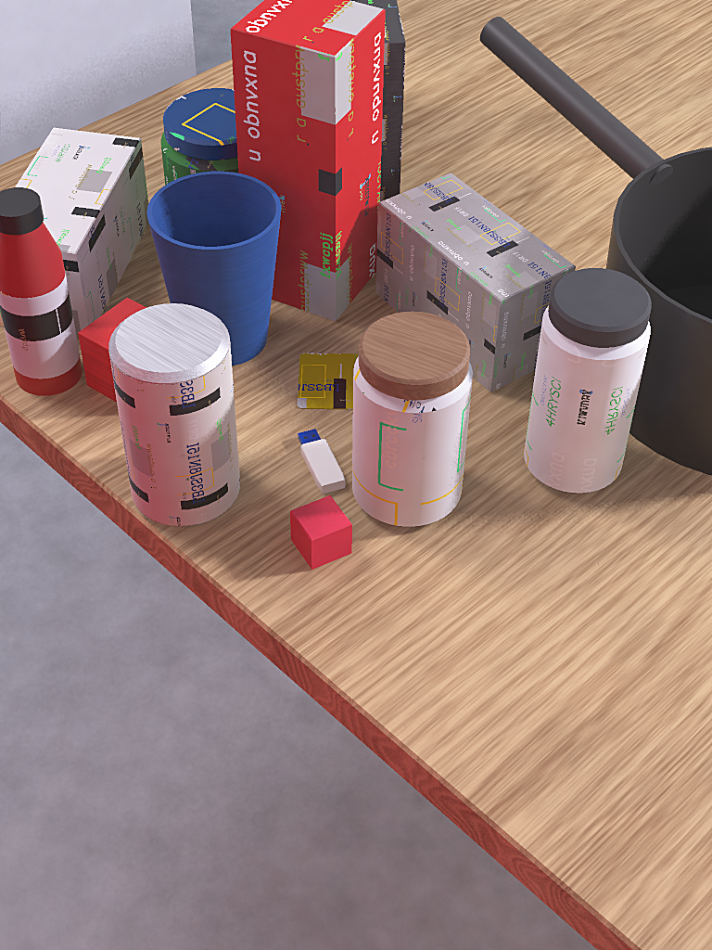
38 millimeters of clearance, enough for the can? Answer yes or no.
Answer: No.
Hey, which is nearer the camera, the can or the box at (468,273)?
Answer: can
